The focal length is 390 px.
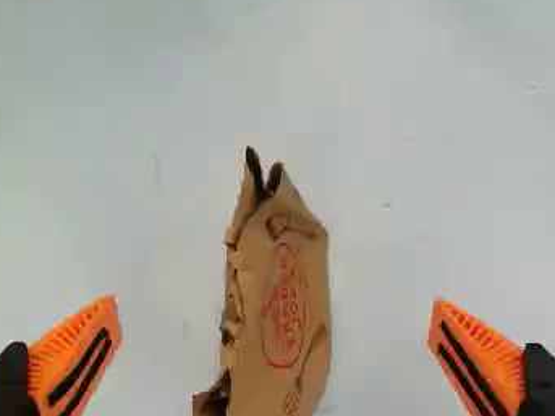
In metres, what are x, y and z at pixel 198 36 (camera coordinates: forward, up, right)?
(0.903, 0.392, -0.183)

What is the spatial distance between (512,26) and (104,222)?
3.308 ft

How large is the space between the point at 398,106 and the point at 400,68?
0.09 m

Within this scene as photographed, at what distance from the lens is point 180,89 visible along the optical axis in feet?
2.84

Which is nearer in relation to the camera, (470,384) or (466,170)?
(470,384)

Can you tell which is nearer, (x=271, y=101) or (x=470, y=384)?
(x=470, y=384)

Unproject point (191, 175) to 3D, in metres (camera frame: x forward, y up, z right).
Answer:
(0.814, 0.066, -0.181)

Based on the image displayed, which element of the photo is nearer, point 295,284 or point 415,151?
point 295,284

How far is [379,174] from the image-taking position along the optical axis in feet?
2.66

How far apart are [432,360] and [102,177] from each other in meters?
0.76

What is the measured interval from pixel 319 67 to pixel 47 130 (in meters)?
0.61

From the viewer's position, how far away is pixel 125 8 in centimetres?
92.5

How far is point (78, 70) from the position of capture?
882 millimetres

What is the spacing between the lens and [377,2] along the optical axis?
0.92m

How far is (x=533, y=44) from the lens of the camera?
0.89 m

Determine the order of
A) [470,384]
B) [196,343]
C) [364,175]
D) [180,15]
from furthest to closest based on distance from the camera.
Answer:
[180,15] > [364,175] > [196,343] > [470,384]

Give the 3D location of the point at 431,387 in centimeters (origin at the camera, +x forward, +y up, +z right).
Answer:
(69.8, -33.4, 28.5)

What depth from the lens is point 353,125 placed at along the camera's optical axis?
0.84 meters

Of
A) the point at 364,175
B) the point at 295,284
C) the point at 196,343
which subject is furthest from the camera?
the point at 364,175

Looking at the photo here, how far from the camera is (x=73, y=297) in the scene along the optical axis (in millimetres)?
747

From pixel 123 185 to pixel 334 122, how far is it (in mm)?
466

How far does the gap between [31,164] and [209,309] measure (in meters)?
0.50

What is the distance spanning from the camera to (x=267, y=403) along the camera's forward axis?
46.5cm
